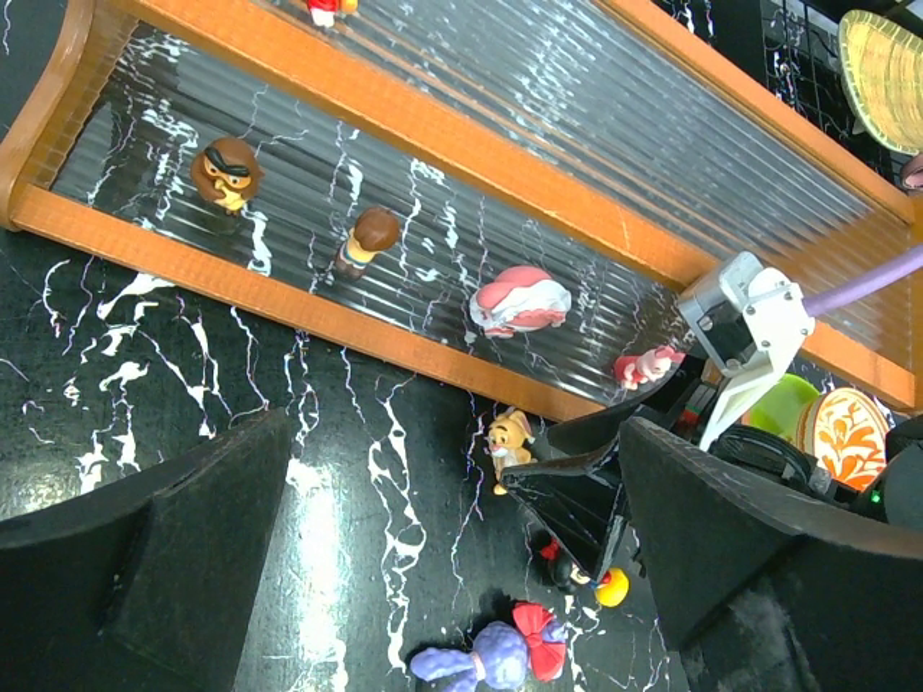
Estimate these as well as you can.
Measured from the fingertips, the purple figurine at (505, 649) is 23.3 centimeters away.
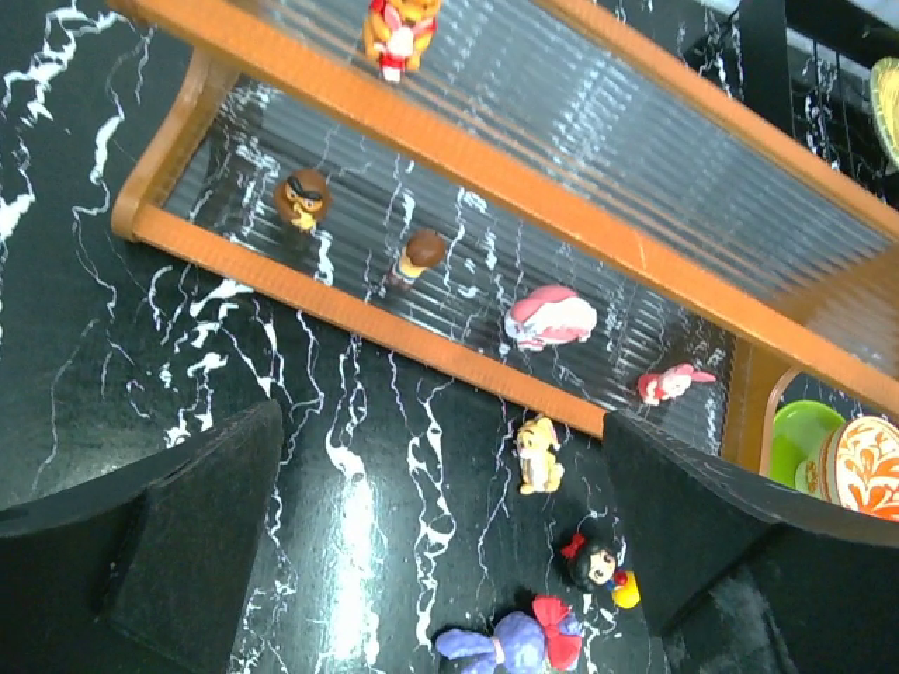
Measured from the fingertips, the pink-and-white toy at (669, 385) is 29.1 centimeters away.
